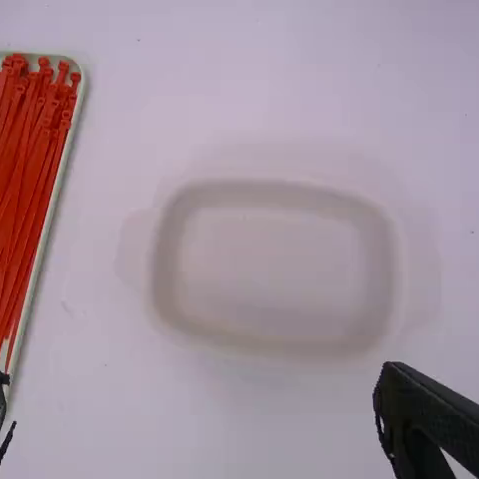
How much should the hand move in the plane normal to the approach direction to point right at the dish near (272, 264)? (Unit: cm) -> 6.8 cm to the right and 8.8 cm down
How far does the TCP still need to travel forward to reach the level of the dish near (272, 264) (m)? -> About 0.221 m
